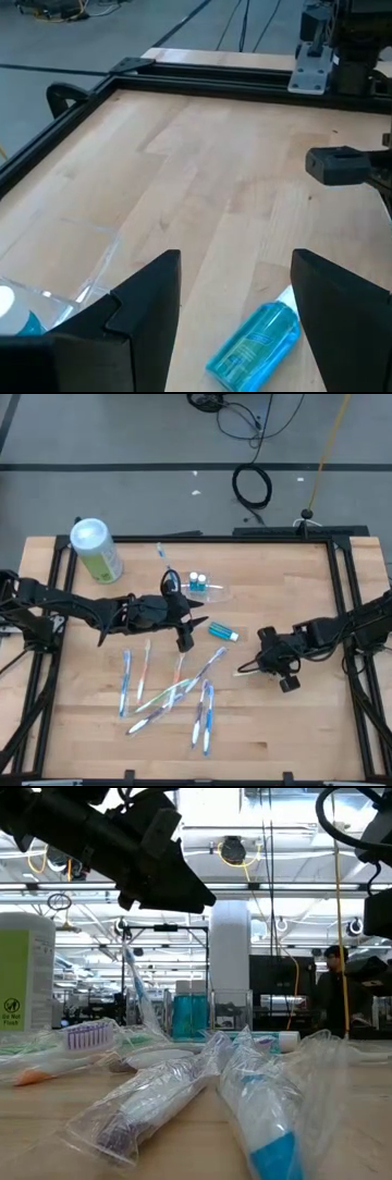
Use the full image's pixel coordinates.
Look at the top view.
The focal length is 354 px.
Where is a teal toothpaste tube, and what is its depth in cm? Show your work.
Location: (256, 343)
Opposite edges: (243, 324), (283, 359)
Apparent size = √((283 − 243)² + (359 − 324)²) = 53 px
Physical size ≈ 3.5 cm
Distance from the camera = focal length × physical size / apparent size = 354 × 3.5 / 53 = 23.4 cm
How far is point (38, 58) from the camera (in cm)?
295.7
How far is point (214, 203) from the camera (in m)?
0.37
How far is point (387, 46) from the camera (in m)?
0.42
